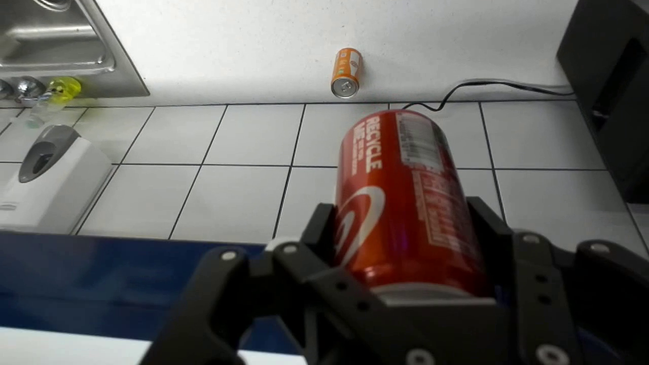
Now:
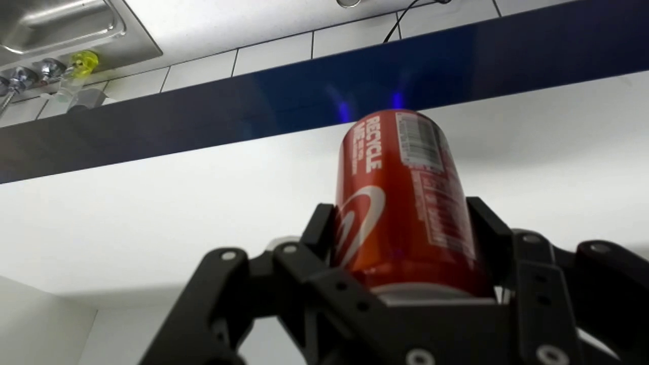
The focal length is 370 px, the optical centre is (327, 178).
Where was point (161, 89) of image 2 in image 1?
[142, 127]
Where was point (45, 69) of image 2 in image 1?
[23, 86]
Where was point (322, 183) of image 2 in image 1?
out of view
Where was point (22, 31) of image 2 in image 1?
[7, 43]
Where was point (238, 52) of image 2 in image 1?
[226, 108]
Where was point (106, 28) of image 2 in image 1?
[95, 61]
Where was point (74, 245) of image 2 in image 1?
out of view
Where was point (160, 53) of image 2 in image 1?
[147, 94]
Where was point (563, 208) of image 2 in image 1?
out of view
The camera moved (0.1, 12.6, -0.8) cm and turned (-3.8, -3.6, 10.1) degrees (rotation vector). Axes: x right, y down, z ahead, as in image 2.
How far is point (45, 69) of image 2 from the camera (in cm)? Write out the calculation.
Match in image 1: (23, 86)
Lens distortion: small
With the camera's turn undone = (23, 86) rotated by (3.8, 3.6, -10.1) degrees = (43, 116)
Shift in y = 116 - 69 = 47 px
Pixels from centre = 116 - 178 = -62 px
Depth = (focal length * move down - pixels from centre * move ahead) / shift = (370 * 12.6 - (-62) * (-0.8)) / 47 = (4662 - 49.6) / 47 = 4612.4 / 47 = 98.1 cm
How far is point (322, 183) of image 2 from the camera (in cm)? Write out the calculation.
Match in image 1: out of view, so can't triangulate
Depth ≈ 28.0 cm
